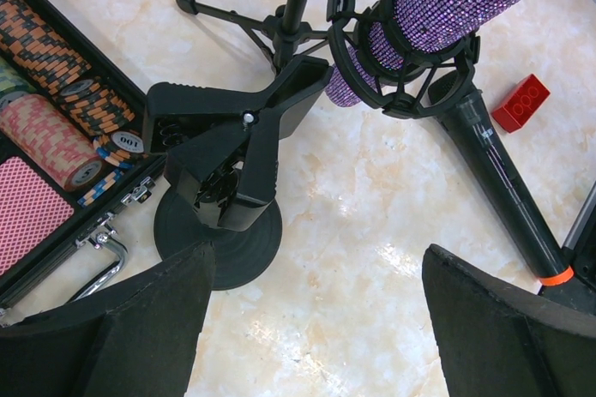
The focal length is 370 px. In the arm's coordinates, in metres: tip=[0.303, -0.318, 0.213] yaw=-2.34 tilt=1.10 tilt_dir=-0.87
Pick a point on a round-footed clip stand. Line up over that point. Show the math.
Round-footed clip stand: at (246, 249)
Spot straight below the gripper: (271, 273)
Error right in the picture ≈ -0.024 m
Error up in the picture ≈ 0.020 m
Picture right, in the arm's axes = (cos(yaw), sin(yaw)) = (cos(-2.34), sin(-2.34)) = (-0.696, -0.718)
Picture up, in the arm's axes = (-sin(yaw), cos(yaw)) = (0.718, -0.696)
Move = error right × picture right + error up × picture up = -0.024 × (-0.696, -0.718) + 0.020 × (0.718, -0.696) = (0.031, 0.003) m
New position = tip + move = (0.303, -0.318) + (0.031, 0.003) = (0.334, -0.315) m
Distance to move = √(0.031² + 0.003²) = 0.031 m
Already lined up (within 0.02 m)? 0.031 ≥ 0.02, so no
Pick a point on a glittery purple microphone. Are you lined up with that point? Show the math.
Glittery purple microphone: at (436, 21)
Spot straight below the gripper: (271, 273)
Error right in the picture ≈ 0.055 m
Error up in the picture ≈ 0.108 m
Picture right, in the arm's axes = (cos(yaw), sin(yaw)) = (cos(-2.34), sin(-2.34)) = (-0.696, -0.718)
Picture up, in the arm's axes = (-sin(yaw), cos(yaw)) = (0.718, -0.696)
Move = error right × picture right + error up × picture up = 0.055 × (-0.696, -0.718) + 0.108 × (0.718, -0.696) = (0.039, -0.115) m
New position = tip + move = (0.303, -0.318) + (0.039, -0.115) = (0.342, -0.433) m
Distance to move = √(0.039² + (-0.115)²) = 0.121 m
Lined up (within 0.02 m)? 0.121 ≥ 0.02, so no
